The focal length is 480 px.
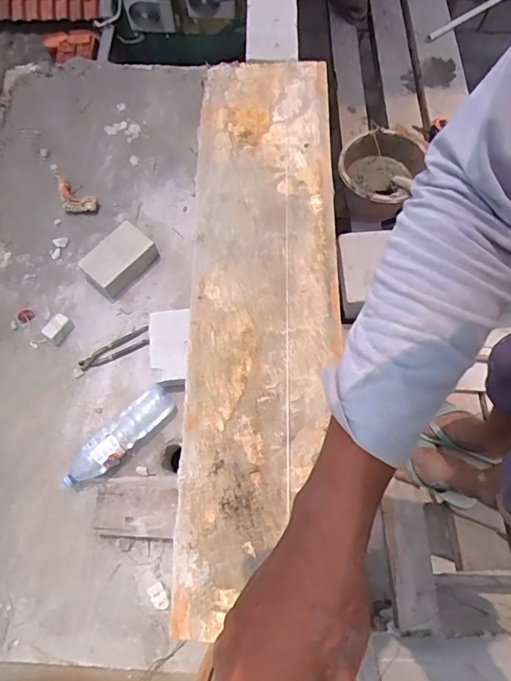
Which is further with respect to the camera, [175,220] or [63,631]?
[175,220]

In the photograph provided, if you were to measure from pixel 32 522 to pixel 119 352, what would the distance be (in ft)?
1.566

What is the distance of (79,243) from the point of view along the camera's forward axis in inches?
58.01

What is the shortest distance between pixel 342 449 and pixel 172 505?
103.5cm

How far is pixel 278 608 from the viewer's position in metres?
0.258

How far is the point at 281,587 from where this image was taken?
262 mm

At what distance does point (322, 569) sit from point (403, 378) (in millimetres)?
114

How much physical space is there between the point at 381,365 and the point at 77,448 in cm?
118.0

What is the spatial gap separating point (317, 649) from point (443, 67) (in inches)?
71.98

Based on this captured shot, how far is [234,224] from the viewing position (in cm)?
58.8

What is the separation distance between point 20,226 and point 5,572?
0.976 metres

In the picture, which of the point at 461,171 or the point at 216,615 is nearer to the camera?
the point at 461,171

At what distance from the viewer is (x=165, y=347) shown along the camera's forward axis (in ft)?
4.288

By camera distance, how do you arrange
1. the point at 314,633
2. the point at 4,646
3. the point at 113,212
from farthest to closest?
the point at 113,212 → the point at 4,646 → the point at 314,633

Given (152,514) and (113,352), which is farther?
(113,352)

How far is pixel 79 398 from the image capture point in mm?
1357

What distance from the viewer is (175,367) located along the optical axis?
4.305 ft

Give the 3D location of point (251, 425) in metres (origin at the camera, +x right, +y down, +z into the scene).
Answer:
(-0.004, 0.089, 0.512)

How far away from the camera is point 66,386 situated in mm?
1371

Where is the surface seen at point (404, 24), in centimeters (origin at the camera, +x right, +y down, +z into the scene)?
(53.9, -114.7, 169.9)

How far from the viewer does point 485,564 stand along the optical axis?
110.6 cm

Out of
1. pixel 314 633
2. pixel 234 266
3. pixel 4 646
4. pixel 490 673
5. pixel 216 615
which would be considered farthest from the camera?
pixel 4 646

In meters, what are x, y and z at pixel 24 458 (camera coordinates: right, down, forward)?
(-0.601, 0.306, 1.282)
